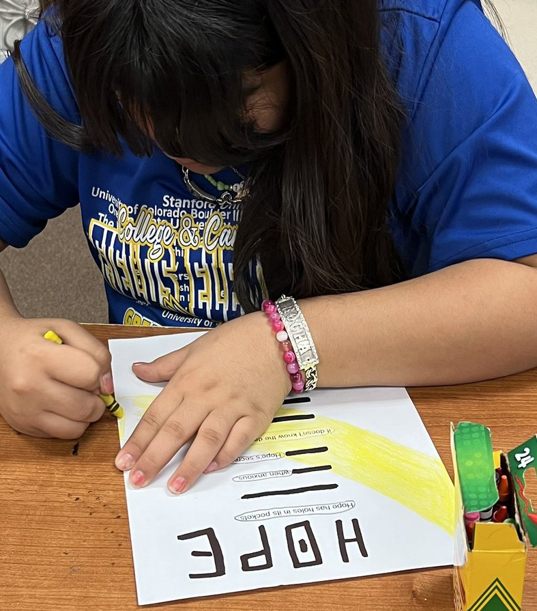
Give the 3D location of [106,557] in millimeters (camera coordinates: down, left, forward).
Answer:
(174, 112, 552)

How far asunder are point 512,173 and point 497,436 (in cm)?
24

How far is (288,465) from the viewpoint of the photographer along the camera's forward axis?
63cm

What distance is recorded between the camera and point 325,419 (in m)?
0.68

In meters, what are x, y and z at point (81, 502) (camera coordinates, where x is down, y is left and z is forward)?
(0.15, 0.14, 0.59)

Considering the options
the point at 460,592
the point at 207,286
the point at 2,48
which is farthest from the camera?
the point at 2,48

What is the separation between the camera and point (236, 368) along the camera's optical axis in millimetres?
680

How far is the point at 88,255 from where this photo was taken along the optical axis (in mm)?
2166

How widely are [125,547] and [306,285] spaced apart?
0.32 m

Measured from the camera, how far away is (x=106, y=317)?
77.1 inches

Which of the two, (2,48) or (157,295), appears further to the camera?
(2,48)

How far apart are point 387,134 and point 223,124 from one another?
184 mm

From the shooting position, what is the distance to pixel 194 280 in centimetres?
86

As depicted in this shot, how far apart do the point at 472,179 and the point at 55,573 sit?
49 centimetres

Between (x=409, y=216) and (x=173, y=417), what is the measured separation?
337mm

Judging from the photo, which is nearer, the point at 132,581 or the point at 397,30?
the point at 132,581

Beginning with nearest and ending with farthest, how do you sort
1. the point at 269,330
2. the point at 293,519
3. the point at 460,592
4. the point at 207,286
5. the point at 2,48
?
the point at 460,592 < the point at 293,519 < the point at 269,330 < the point at 207,286 < the point at 2,48

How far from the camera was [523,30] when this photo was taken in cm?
151

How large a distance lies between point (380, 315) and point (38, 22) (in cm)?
48

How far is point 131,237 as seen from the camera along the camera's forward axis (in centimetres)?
86

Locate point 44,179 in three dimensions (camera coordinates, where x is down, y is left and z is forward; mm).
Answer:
(-139, 248, 899)

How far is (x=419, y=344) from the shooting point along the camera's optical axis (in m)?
0.71

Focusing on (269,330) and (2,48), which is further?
(2,48)
